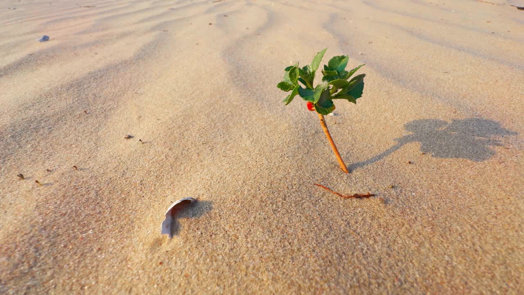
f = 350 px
Question: How far should the jaws open to grab the small plant at pixel (325, 89) (cm)?
Answer: 7.7 centimeters.

Question: Ignore everything else; how wide is the plant stem at pixel (332, 144) (cm)?
Answer: 0.3 centimeters.

Question: Longest side of the green leaf at pixel (352, 89) — how long (cm)?
Answer: 2.6 centimeters.

Question: How long is the plant stem at pixel (332, 144) from one end to the other (cm)?
Answer: 5.4 centimeters.

Question: In the real world, how long is the dry plant fragment at pixel (345, 196) (cm)?
Answer: 4.6 centimeters.

